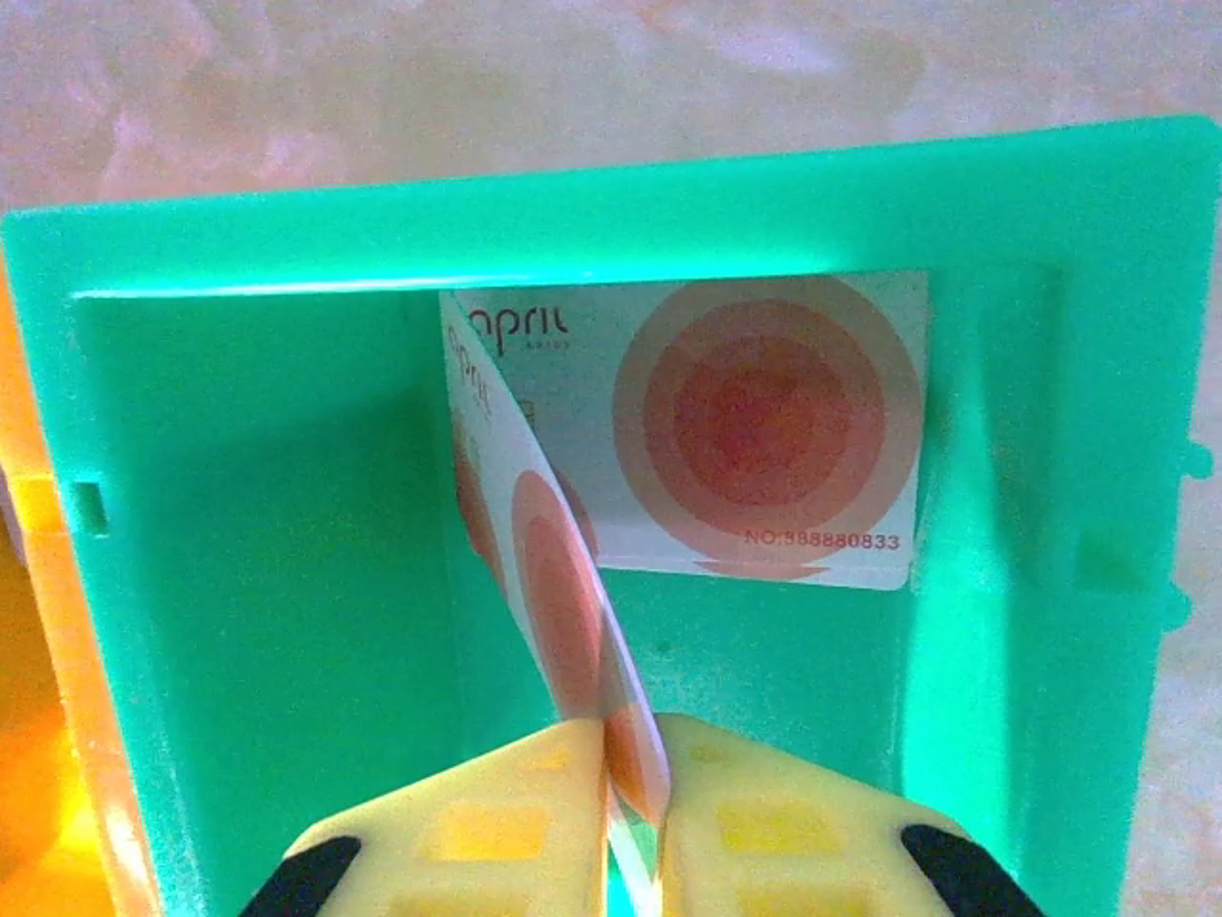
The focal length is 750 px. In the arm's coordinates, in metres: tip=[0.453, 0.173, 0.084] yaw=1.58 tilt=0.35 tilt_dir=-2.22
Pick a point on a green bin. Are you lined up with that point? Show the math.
Green bin: at (251, 480)
Going straight down, the gripper lands at: (707, 582)
Offset right in the picture ≈ -0.060 m
Offset up in the picture ≈ 0.032 m
Picture right, in the arm's axes = (cos(yaw), sin(yaw)) = (cos(1.58), sin(1.58)) = (-0.009, 1.000)
Picture up, in the arm's axes = (-sin(yaw), cos(yaw)) = (-1.000, -0.009)
Move = offset right × picture right + offset up × picture up = -0.060 × (-0.009, 1.000) + 0.032 × (-1.000, -0.009) = (-0.031, -0.060) m
New position = tip + move = (0.453, 0.173) + (-0.031, -0.060) = (0.422, 0.113) m
Distance to move = √((-0.031)² + (-0.060)²) = 0.068 m
Lined up (within 0.02 m)? 0.068 ≥ 0.02, so no
